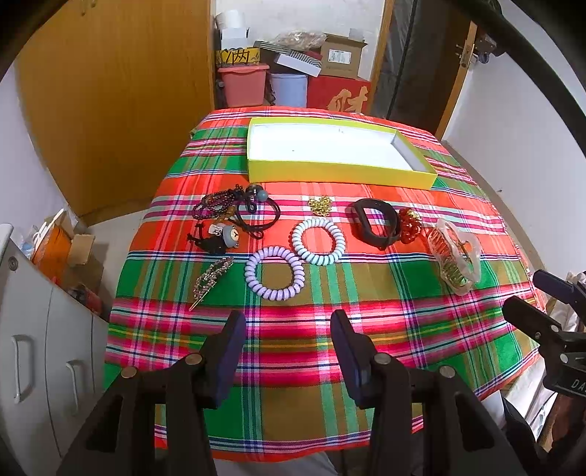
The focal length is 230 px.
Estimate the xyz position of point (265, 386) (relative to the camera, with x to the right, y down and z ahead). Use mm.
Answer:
(-20, 105, 136)

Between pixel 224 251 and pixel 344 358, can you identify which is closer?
pixel 344 358

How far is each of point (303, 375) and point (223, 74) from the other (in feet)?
3.47

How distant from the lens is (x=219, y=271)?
0.19 m

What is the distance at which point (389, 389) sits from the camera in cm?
5.6

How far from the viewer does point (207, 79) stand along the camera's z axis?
22.84 inches

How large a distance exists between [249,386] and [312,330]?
65 millimetres

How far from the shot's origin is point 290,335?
0.534 feet

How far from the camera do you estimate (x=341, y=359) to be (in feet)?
0.29

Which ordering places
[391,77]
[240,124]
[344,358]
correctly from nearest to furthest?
[344,358], [240,124], [391,77]

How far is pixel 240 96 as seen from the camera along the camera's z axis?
0.85 metres

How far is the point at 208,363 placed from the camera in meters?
0.07

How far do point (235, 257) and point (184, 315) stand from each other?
71 millimetres

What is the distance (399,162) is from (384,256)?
0.718 ft

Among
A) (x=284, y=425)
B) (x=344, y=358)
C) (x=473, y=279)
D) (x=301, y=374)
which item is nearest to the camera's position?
(x=344, y=358)

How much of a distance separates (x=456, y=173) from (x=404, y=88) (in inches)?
66.90

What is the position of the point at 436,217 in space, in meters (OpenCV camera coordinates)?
(0.199, -0.032, 0.269)

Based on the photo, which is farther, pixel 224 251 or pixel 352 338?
pixel 224 251

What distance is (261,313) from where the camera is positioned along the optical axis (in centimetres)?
17.3

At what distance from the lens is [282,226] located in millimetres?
233

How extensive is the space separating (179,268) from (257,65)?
3.233 feet

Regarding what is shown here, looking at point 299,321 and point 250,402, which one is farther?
point 299,321

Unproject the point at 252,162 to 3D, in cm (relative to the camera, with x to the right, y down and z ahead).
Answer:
(-4.6, -8.9, 25.1)
